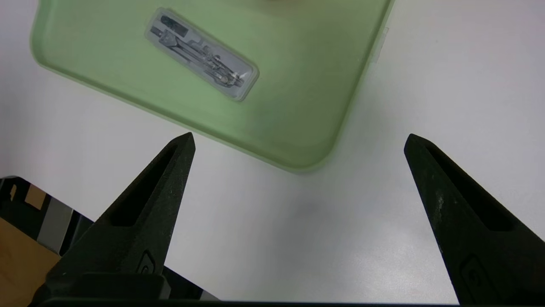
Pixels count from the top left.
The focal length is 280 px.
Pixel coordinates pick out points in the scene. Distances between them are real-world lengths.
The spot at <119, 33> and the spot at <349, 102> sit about 260 mm from each other.
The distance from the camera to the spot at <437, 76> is 217 mm.
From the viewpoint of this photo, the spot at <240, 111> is 261 mm away.
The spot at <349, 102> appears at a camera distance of 234 mm.
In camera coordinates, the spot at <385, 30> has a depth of 228 mm.
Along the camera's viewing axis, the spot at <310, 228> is 243 mm out.
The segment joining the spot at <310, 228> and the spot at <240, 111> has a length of 124 mm.
